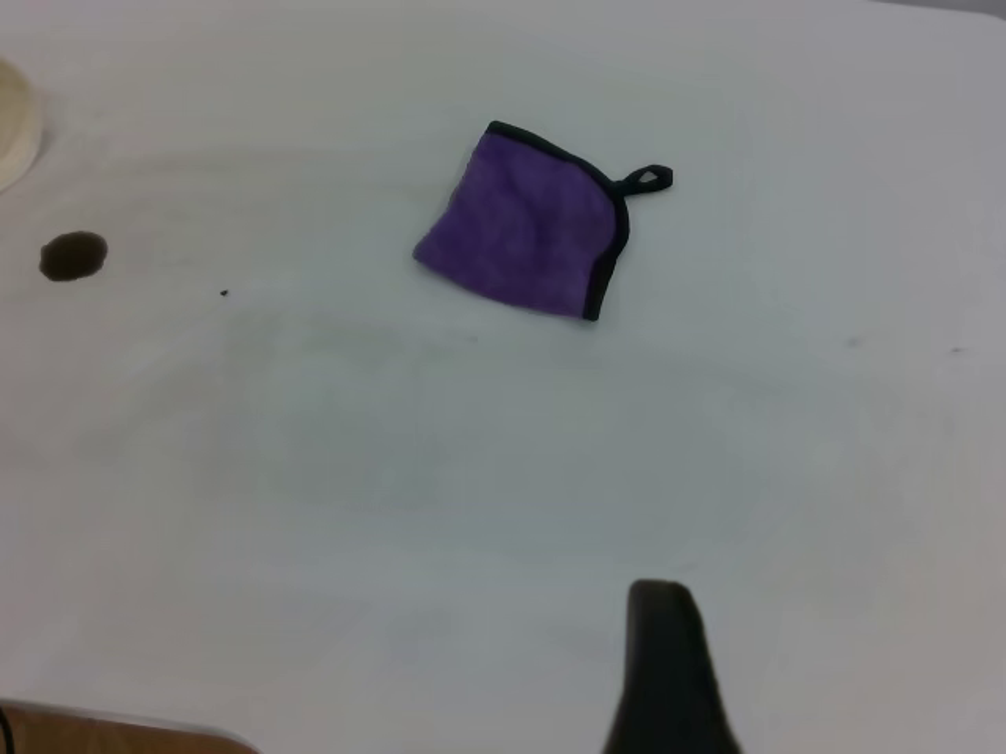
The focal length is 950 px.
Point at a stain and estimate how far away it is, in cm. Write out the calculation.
Position in the image: (74, 255)
Endpoints: (41, 256), (106, 256)
Apparent span = 106 - 41 = 65 px
Physical span ≈ 3.9 cm
Distance = focal length * physical span / apparent span = 950 * 3.9 / 65 = 57.0 cm
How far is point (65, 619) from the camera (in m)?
0.475
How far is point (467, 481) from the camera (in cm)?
51.5
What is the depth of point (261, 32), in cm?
69.9
